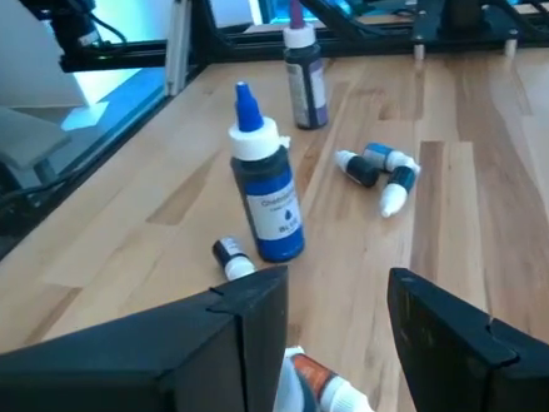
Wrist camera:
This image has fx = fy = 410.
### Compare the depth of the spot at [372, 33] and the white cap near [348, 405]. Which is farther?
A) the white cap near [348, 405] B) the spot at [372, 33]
B

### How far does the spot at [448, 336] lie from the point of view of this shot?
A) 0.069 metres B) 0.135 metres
A

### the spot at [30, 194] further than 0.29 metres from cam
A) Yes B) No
A

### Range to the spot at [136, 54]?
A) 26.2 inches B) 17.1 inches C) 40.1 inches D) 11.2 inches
A

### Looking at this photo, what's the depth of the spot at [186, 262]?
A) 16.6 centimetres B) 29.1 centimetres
B

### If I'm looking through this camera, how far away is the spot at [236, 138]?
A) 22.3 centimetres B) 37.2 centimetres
A

